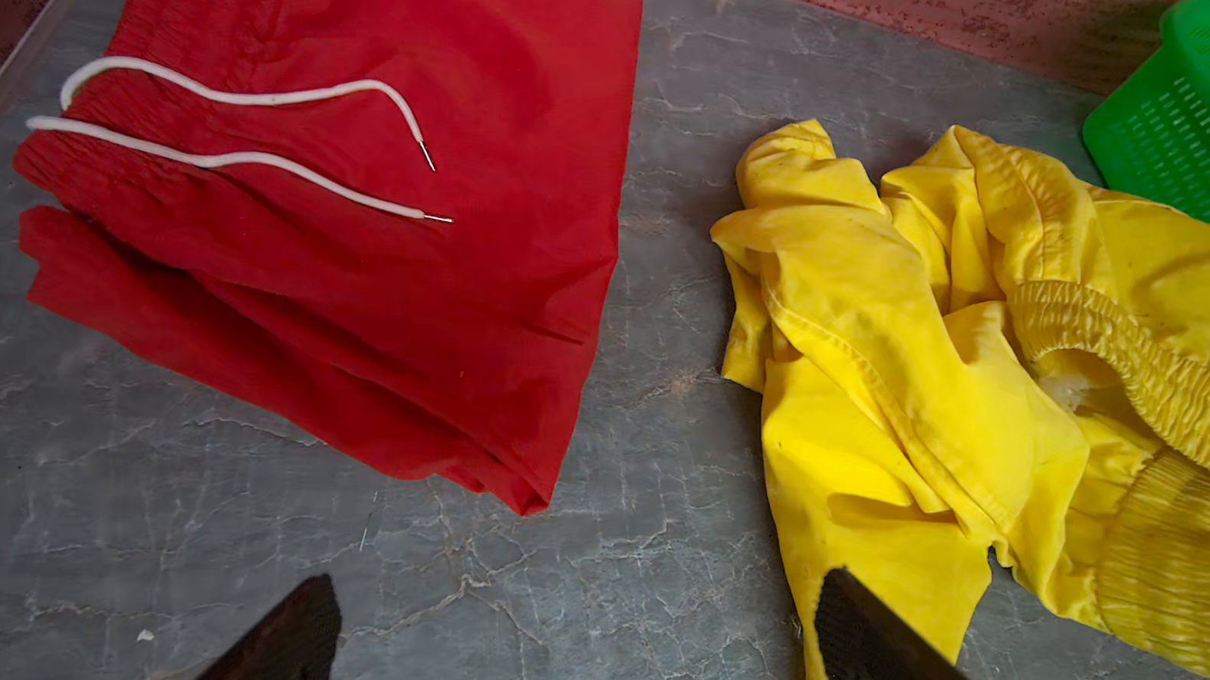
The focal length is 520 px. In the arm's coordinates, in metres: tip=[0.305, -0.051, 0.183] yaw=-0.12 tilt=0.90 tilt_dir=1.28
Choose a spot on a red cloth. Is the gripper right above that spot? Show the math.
Red cloth: at (410, 334)
Spot straight below the gripper: (494, 574)
Error right in the image ≈ -0.048 m
Error up in the image ≈ 0.097 m
Image right, in the arm's axes = (cos(yaw), sin(yaw)) = (cos(-0.12), sin(-0.12)) = (0.993, -0.120)
Image up, in the arm's axes = (-sin(yaw), cos(yaw)) = (0.120, 0.993)
Move = error right × image right + error up × image up = -0.048 × (0.993, -0.120) + 0.097 × (0.120, 0.993) = (-0.036, 0.102) m
Goal = tip + move = (0.305, -0.051) + (-0.036, 0.102) = (0.269, 0.051) m
Length of the move = √((-0.036)² + 0.102²) = 0.108 m
Lined up (within 0.02 m)? 0.108 ≥ 0.02, so no
